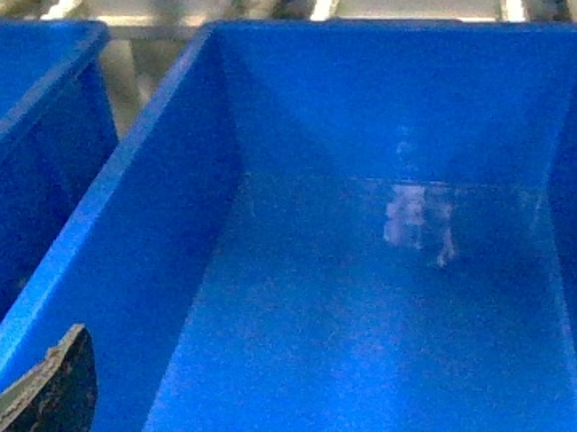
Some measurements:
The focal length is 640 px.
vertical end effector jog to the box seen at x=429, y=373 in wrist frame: 11.2 inches down
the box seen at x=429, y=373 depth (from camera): 19.6 inches
